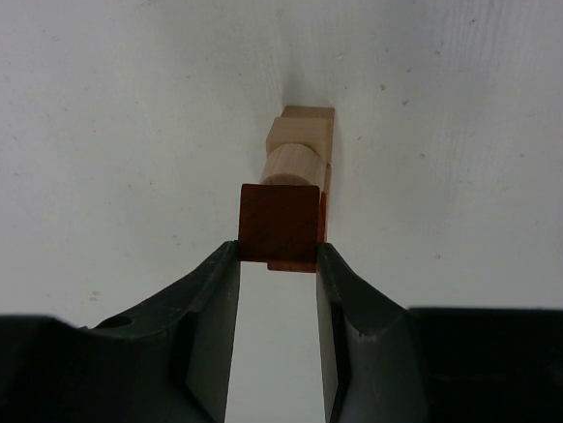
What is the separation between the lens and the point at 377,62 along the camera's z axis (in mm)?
204

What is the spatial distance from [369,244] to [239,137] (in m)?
0.12

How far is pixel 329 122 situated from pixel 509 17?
104 millimetres

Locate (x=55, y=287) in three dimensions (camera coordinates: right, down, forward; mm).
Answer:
(-215, 73, 364)

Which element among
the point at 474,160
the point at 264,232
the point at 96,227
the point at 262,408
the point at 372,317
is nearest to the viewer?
the point at 372,317

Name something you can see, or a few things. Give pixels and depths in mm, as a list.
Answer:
- pale cube (304, 127): 196 mm
- reddish-brown cube (281, 225): 149 mm

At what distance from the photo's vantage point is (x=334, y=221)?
273mm

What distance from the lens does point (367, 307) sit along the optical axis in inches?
3.19

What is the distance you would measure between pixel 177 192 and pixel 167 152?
0.03 m

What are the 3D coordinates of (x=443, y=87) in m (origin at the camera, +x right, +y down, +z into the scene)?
(0.091, -0.070, 0.207)

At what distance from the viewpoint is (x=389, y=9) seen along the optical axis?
189mm

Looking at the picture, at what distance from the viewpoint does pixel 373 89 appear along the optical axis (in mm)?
213

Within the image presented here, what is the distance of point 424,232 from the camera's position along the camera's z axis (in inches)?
10.53

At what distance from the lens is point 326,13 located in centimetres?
19.4

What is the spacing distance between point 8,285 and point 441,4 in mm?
429

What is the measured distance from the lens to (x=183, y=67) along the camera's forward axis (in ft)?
0.73

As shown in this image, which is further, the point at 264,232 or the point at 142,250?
the point at 142,250

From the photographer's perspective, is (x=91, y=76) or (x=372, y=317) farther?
(x=91, y=76)
